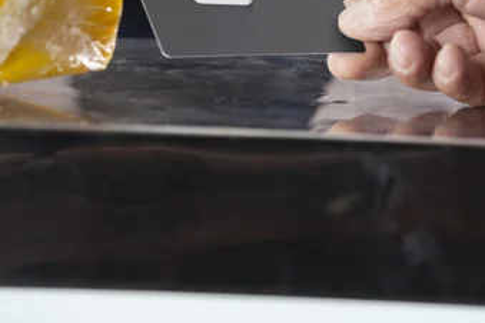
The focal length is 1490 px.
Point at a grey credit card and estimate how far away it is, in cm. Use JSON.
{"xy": [252, 23], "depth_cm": 58.1}
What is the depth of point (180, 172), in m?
0.47
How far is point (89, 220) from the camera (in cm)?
46.6
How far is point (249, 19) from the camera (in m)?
0.58
